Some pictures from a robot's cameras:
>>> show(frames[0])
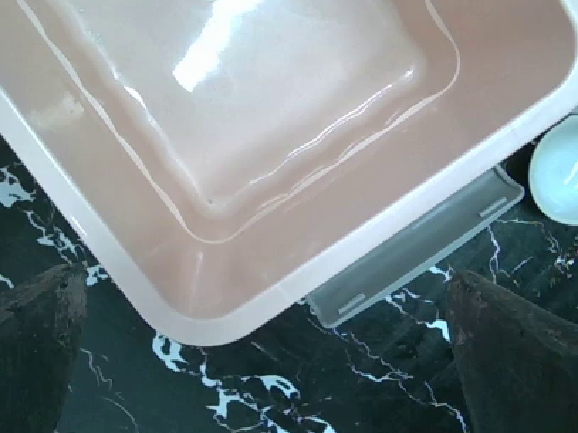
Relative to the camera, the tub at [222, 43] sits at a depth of 14.2 inches.
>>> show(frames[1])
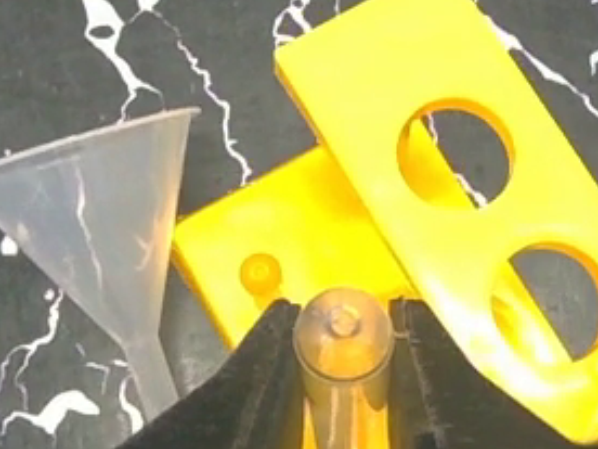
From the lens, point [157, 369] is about 9.9 inches away.
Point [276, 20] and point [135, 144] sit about 2.2 inches from each other.
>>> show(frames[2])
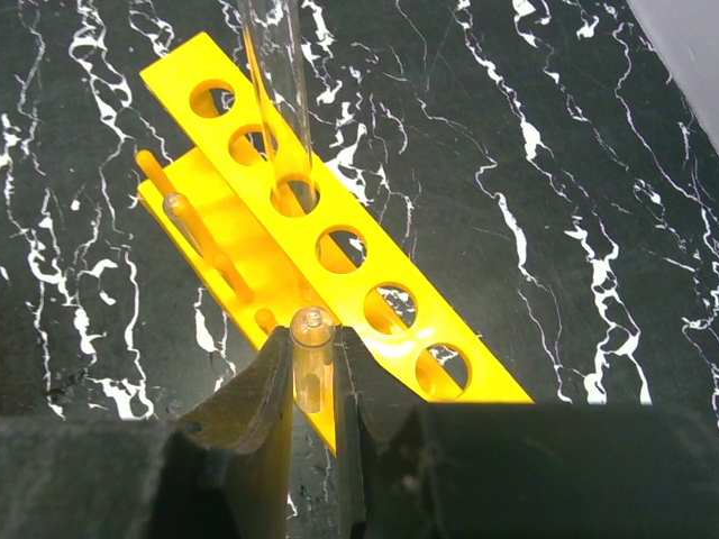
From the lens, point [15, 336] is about 10.7 inches away.
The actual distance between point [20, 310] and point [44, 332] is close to 0.9 inches.
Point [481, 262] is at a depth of 11.9 inches.
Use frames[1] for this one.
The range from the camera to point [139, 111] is 10.6 inches.
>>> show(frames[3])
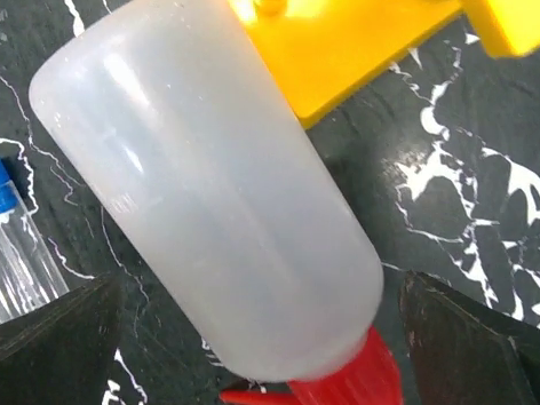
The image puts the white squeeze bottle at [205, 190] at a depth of 4.5 inches.
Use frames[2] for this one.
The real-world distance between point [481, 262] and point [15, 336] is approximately 11.2 inches.
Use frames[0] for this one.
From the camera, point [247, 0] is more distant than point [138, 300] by 4.7 inches.
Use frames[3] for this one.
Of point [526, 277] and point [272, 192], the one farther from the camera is point [526, 277].
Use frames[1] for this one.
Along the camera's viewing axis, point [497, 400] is 3.9 inches out.
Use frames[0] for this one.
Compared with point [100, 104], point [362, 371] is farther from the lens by 2.5 inches.
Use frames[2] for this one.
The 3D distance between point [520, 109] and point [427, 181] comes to 3.3 inches.
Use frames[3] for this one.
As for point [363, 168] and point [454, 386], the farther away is point [363, 168].
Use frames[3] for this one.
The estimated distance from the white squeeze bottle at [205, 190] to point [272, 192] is 0.7 inches.
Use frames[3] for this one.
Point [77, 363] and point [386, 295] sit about 4.6 inches from each other.
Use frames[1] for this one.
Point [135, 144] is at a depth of 10.2 inches.
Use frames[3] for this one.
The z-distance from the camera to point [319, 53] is 5.9 inches.
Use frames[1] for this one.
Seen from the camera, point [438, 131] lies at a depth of 10.4 inches.
